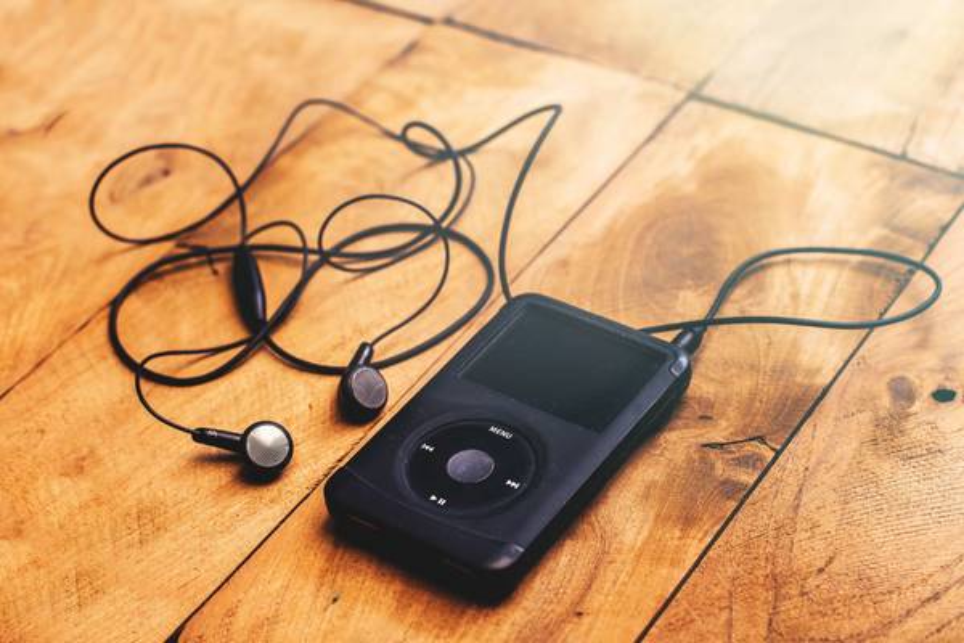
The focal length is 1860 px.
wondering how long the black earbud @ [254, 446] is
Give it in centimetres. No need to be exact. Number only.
3

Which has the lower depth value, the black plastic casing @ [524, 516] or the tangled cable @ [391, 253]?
black plastic casing

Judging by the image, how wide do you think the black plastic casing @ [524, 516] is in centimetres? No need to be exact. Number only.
6

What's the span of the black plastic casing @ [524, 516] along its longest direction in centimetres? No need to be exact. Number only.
10

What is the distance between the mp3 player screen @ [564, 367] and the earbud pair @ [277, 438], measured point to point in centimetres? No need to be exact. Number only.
9

